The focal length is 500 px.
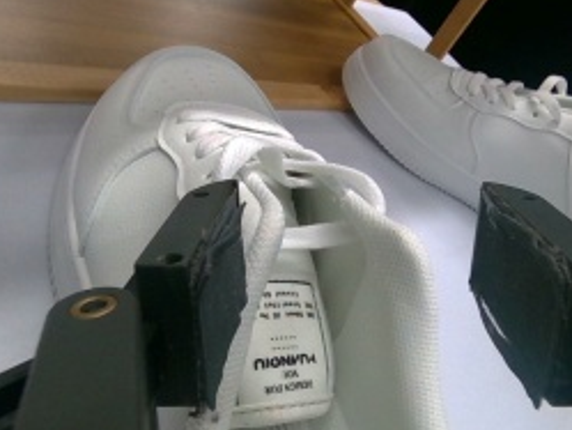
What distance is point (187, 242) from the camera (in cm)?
8.2

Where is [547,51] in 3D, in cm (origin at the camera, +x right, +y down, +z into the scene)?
(64.3, -40.0, 117.5)

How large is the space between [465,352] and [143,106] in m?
0.22

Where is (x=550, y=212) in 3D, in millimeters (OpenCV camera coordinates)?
(51, 0, 93)

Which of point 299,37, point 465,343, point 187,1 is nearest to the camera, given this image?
point 465,343

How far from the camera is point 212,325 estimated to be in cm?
8.4

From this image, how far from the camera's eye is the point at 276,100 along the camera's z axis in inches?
14.11

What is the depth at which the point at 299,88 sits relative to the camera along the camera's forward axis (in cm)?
38.2

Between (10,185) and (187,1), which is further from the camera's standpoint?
(187,1)

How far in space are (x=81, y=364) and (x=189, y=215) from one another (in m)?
0.04

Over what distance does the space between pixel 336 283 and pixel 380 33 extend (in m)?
0.49

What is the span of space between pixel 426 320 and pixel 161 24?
0.30 meters

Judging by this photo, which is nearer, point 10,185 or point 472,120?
point 10,185

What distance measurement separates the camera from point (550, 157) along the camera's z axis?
1.118ft

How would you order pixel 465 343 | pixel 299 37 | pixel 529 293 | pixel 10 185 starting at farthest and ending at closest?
1. pixel 299 37
2. pixel 465 343
3. pixel 10 185
4. pixel 529 293

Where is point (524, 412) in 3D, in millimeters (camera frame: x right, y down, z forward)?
(136, 113, 269)

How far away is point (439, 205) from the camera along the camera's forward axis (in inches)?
14.89

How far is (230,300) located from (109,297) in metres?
0.02

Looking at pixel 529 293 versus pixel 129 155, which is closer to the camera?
pixel 529 293

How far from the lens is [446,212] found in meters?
0.38

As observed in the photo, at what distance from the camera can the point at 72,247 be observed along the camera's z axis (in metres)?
0.18

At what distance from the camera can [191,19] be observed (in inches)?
15.15

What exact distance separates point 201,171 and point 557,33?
128.2 centimetres
